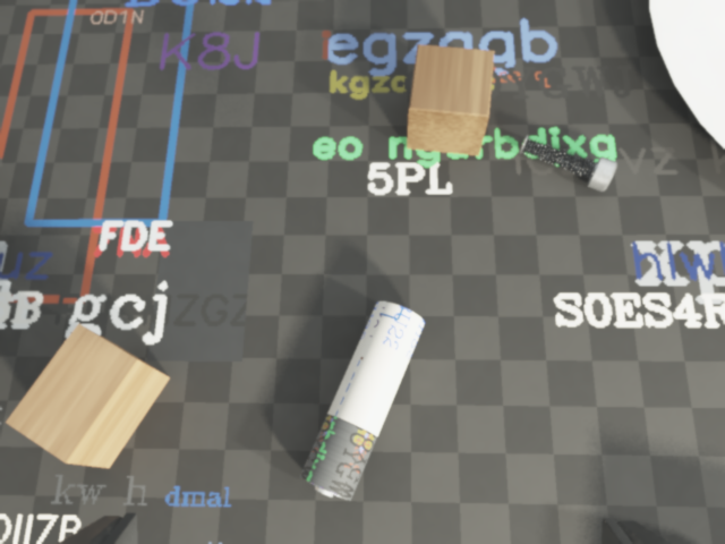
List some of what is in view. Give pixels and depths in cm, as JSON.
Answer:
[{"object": "battery", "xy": [363, 400], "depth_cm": 21.2}, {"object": "block", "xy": [87, 400], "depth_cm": 20.2}, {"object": "bolt", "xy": [573, 162], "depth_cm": 24.9}]

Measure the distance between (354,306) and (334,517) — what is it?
74mm

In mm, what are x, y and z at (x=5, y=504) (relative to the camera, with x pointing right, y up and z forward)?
(-123, -80, 224)

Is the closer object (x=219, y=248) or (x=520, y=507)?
(x=520, y=507)

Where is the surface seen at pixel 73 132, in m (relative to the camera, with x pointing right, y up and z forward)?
(-0.121, 0.059, 0.273)

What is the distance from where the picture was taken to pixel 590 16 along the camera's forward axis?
281 mm

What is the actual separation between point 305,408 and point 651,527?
0.122m

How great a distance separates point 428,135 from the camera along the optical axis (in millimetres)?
251

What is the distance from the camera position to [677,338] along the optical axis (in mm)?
233

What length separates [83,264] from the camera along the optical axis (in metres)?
0.252

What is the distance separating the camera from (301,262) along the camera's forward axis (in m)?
0.249

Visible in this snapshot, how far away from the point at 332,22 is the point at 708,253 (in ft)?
0.594

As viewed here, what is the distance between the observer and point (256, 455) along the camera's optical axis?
0.226m

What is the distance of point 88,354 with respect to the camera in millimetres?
207

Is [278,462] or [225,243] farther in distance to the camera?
[225,243]

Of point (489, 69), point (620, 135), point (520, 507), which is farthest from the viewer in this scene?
point (620, 135)

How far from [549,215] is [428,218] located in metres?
0.047

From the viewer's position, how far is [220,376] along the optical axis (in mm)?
235
